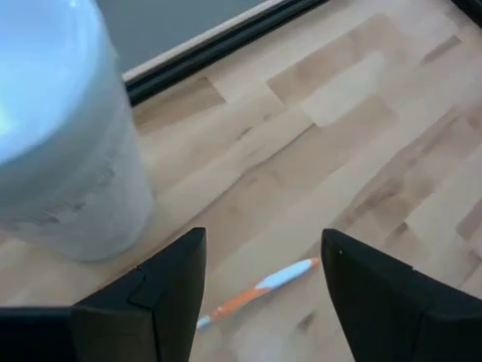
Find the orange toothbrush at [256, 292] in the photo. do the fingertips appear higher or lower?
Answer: higher
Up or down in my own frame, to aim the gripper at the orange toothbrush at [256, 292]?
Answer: down
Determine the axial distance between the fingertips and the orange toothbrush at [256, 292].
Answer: 15.0 centimetres
